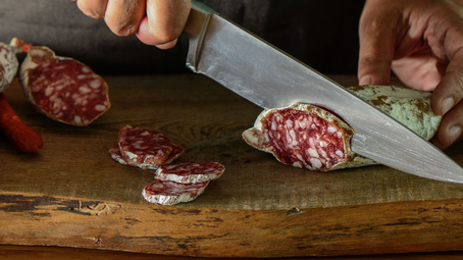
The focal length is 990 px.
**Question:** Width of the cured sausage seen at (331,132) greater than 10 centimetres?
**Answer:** no

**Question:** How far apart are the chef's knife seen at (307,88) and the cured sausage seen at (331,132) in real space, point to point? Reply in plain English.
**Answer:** Measured point to point, the chef's knife seen at (307,88) and the cured sausage seen at (331,132) are 3.2 centimetres apart.

